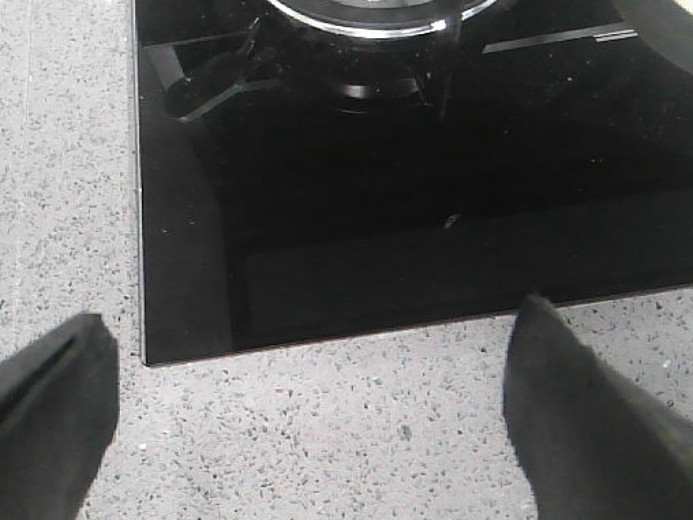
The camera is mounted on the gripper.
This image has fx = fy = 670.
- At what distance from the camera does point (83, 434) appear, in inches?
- 3.8 inches.
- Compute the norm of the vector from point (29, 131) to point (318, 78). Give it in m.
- 0.156 meters.
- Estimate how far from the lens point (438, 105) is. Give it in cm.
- 33.8 centimeters.
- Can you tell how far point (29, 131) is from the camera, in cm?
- 34.9 centimeters.
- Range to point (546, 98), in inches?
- 13.2 inches.
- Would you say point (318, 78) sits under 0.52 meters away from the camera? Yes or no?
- Yes.
